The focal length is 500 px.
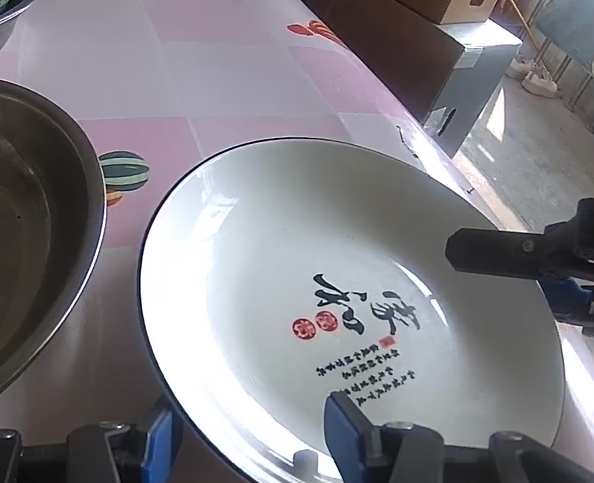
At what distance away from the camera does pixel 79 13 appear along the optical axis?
0.351 metres

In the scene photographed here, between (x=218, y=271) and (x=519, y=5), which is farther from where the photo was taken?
(x=519, y=5)

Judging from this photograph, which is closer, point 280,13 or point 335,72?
point 335,72

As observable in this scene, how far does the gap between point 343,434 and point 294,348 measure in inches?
2.61

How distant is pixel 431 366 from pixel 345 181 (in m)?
0.091

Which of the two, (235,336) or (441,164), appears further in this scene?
(441,164)

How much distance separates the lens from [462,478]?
0.089 meters

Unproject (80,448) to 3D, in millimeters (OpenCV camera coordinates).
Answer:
(-41, 39, 83)

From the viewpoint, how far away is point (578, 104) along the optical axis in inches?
84.29

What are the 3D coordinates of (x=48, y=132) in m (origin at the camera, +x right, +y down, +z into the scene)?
(-0.108, -0.050, 0.198)

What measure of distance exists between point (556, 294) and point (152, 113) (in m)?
0.237

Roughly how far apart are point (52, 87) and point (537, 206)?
140.3 centimetres

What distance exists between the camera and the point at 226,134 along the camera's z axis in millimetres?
286

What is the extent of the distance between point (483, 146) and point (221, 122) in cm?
138.8

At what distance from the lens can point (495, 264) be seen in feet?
0.635

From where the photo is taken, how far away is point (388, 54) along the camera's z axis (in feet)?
3.134

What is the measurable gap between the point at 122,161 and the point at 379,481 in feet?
0.680

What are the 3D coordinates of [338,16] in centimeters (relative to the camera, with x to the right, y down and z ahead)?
(9.4, -48.1, 99.7)

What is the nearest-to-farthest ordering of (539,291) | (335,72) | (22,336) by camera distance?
(22,336)
(539,291)
(335,72)

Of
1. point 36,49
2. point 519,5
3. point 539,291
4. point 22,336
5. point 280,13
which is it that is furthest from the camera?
point 519,5

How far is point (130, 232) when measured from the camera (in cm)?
21.7

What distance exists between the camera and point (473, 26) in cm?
97.5

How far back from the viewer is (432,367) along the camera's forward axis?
0.644 feet
